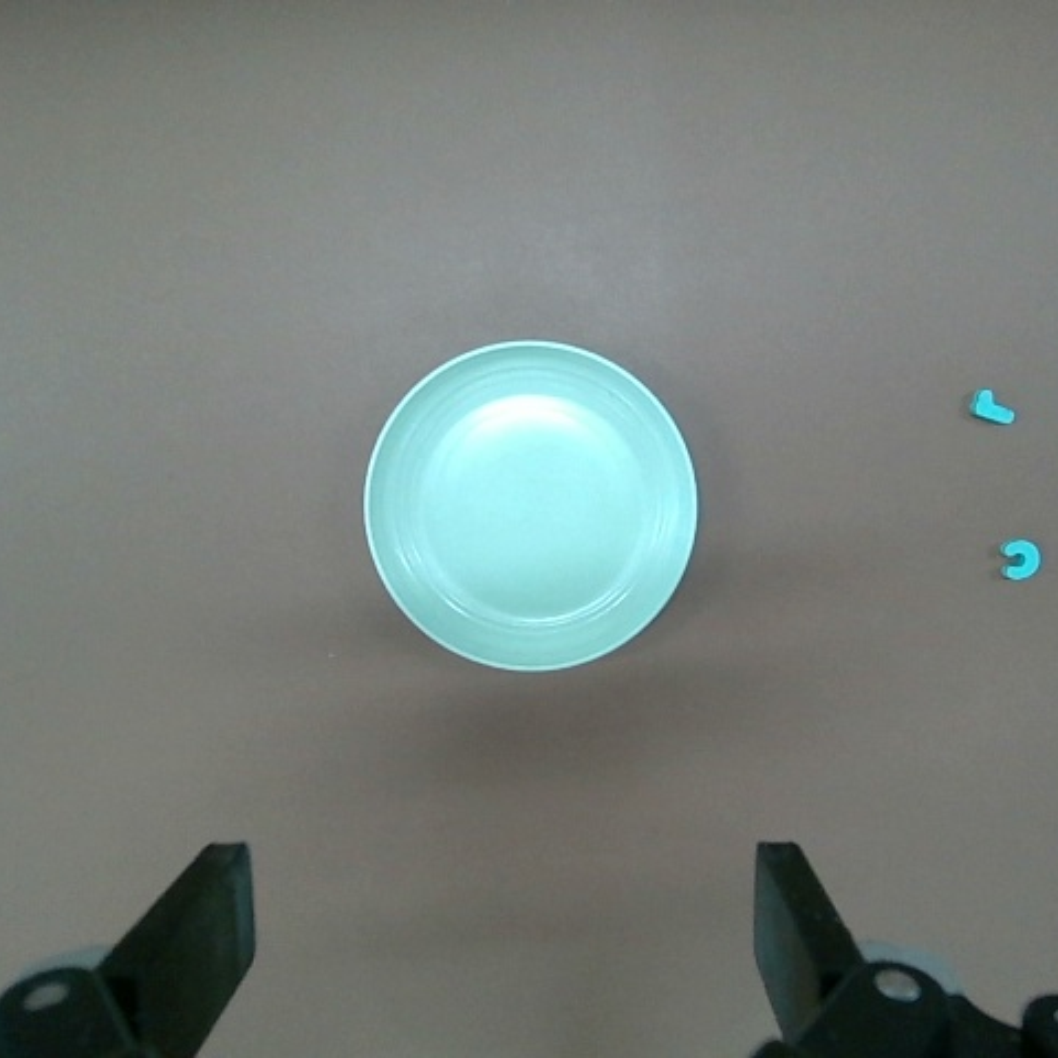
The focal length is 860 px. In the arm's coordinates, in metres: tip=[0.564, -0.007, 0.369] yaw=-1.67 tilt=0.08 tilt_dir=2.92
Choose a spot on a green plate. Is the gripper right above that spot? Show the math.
Green plate: at (532, 474)
Spot straight below the gripper: (549, 538)
Error right in the picture ≈ -0.010 m
Error up in the picture ≈ 0.039 m
Picture right, in the arm's axes = (cos(yaw), sin(yaw)) = (cos(-1.67), sin(-1.67)) = (-0.099, -0.995)
Picture up, in the arm's axes = (-sin(yaw), cos(yaw)) = (0.995, -0.099)
Move = error right · picture right + error up · picture up = -0.010 · (-0.099, -0.995) + 0.039 · (0.995, -0.099) = (0.040, 0.006) m
Goal = tip + move = (0.564, -0.007) + (0.040, 0.006) = (0.604, -0.001) m
Distance to move = √(0.040² + 0.006²) = 0.040 m
Lined up (within 0.02 m)? 0.040 ≥ 0.02, so no
